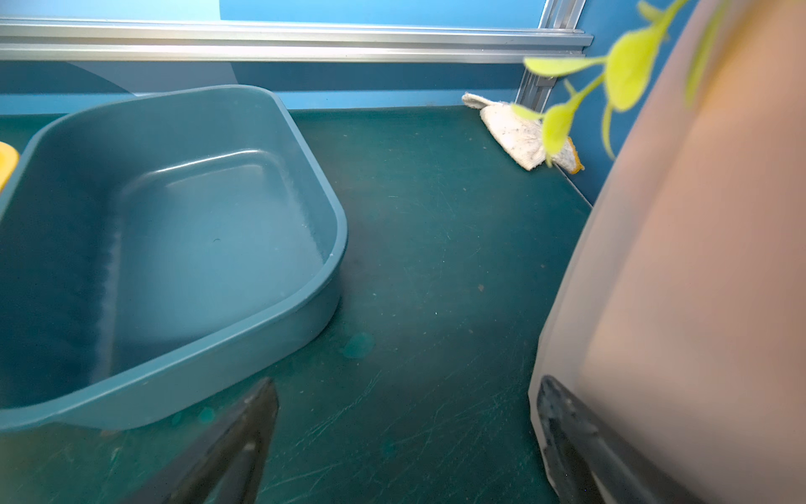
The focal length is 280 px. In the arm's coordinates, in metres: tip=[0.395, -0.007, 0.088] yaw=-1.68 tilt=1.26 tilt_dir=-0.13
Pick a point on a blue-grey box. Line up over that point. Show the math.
Blue-grey box: at (183, 383)
Spot straight below the gripper: (403, 454)
Error right in the picture ~ -0.107 m
Error up in the picture ~ 0.018 m
Picture right, in the arm's axes = (cos(yaw), sin(yaw)) = (cos(-1.68), sin(-1.68)) = (-0.109, -0.994)
Picture up, in the arm's axes = (-sin(yaw), cos(yaw)) = (0.994, -0.109)
Move = error right * picture right + error up * picture up = -0.107 * (-0.109, -0.994) + 0.018 * (0.994, -0.109) = (0.030, 0.104) m
Target = tip + move = (0.395, -0.007) + (0.030, 0.104) = (0.425, 0.097) m
Distance to move = sqrt(0.030**2 + 0.104**2) = 0.108 m
Already lined up (within 0.02 m)? 0.108 >= 0.02, so no
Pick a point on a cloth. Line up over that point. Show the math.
Cloth: at (519, 131)
Spot straight below the gripper: (403, 454)
Error right in the picture ~ 0.138 m
Error up in the picture ~ 0.303 m
Picture right, in the arm's axes = (cos(yaw), sin(yaw)) = (cos(-1.68), sin(-1.68)) = (-0.109, -0.994)
Picture up, in the arm's axes = (-sin(yaw), cos(yaw)) = (0.994, -0.109)
Move = error right * picture right + error up * picture up = 0.138 * (-0.109, -0.994) + 0.303 * (0.994, -0.109) = (0.286, -0.170) m
Target = tip + move = (0.395, -0.007) + (0.286, -0.170) = (0.681, -0.177) m
Distance to move = sqrt(0.286**2 + (-0.170)**2) = 0.333 m
Already lined up (within 0.02 m)? 0.333 >= 0.02, so no
